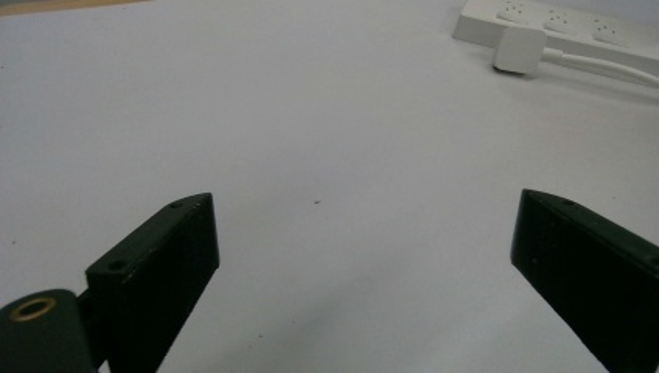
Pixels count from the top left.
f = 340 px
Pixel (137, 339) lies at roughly 6.4cm from the camera.
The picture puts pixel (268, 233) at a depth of 17.6cm.
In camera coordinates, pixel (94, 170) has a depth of 19.6cm.
